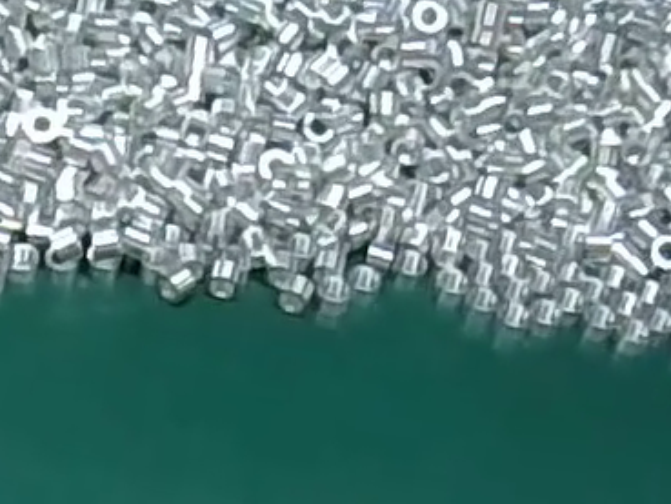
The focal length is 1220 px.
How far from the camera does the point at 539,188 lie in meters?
0.475

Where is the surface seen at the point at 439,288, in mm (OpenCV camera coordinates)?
(37, 13, 446)

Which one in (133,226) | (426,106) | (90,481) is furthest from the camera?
(426,106)

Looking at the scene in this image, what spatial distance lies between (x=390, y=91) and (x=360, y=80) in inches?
0.49

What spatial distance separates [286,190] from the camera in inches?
17.58

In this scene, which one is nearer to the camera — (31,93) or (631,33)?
(31,93)

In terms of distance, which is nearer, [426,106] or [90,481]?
[90,481]

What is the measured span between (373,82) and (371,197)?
0.153ft

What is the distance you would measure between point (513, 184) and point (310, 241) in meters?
0.086

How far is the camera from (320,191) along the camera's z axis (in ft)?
1.473

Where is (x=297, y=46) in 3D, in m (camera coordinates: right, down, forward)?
(-0.015, -0.079, 0.463)

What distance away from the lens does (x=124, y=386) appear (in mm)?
396

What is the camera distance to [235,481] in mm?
378

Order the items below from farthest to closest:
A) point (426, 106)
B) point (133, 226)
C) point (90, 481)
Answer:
point (426, 106) > point (133, 226) > point (90, 481)

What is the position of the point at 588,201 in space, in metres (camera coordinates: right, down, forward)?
(0.096, -0.020, 0.476)

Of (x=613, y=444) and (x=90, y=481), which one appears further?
(x=613, y=444)

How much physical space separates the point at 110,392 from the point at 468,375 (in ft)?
0.416

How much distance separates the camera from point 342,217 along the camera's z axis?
44.7 centimetres

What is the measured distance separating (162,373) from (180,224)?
5.6 centimetres

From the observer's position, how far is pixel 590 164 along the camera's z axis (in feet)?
1.577

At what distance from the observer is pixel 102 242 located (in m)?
0.416

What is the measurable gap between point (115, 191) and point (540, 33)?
0.185 metres

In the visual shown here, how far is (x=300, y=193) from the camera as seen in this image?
1.467 feet
